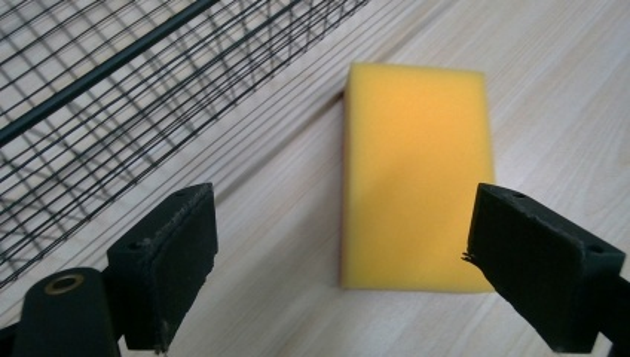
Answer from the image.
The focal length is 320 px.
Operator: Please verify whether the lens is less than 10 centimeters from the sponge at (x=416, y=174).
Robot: no
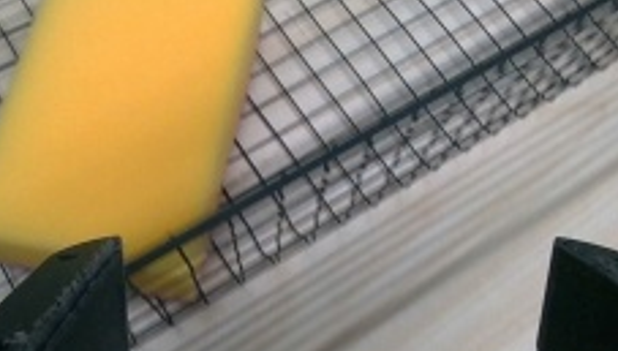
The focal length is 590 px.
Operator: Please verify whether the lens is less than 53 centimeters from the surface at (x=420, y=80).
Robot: yes
